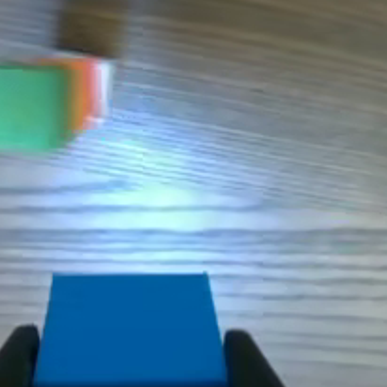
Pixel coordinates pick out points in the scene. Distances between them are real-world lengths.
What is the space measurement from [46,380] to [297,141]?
230 mm

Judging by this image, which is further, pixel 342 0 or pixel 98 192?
pixel 98 192

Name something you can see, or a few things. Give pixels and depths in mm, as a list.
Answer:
- blue cube (128, 374): 79 mm

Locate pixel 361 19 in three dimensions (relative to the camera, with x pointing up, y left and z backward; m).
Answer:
(0.078, -0.074, -0.279)

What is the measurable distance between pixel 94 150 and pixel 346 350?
0.16 metres

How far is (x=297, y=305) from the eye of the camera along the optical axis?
12.37 inches

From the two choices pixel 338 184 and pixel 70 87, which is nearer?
pixel 70 87

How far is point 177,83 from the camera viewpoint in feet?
0.93

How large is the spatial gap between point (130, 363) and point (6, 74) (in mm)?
131

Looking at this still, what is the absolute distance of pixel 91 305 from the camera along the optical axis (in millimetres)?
92

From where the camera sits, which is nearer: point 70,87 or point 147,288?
point 147,288

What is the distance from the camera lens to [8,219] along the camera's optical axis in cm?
30.1

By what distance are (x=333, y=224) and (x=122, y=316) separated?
8.94 inches

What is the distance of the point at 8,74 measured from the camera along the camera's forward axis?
186 mm

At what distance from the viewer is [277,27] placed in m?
0.28

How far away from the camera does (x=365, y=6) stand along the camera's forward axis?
27.8 centimetres

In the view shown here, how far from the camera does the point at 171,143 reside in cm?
29.2

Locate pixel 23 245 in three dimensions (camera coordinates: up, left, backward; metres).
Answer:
(-0.026, 0.086, -0.305)
